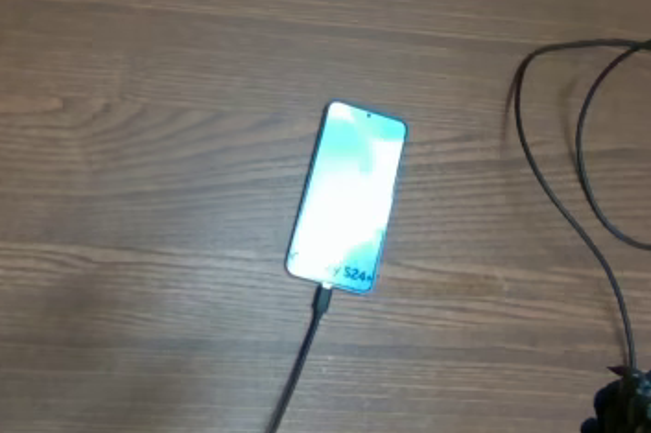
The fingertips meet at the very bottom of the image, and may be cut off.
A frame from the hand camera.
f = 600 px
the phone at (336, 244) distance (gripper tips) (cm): 41.4
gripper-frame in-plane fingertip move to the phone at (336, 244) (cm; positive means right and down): [5.5, 17.7]
